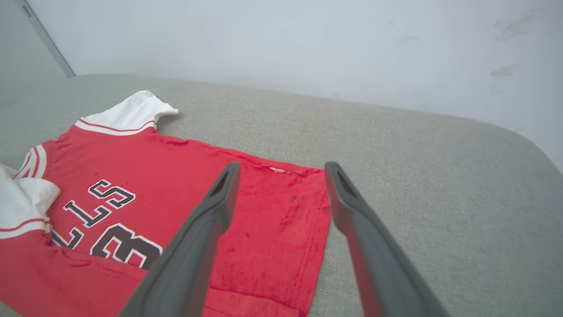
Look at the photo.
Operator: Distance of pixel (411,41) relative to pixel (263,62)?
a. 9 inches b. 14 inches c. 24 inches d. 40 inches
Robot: b
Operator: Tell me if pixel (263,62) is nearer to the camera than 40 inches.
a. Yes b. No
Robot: a
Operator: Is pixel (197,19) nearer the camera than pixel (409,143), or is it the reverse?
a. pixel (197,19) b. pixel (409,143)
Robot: b
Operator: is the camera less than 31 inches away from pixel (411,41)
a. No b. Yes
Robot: b
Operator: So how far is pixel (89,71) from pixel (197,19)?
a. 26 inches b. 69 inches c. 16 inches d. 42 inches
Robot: a
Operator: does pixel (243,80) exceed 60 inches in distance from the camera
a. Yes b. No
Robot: b
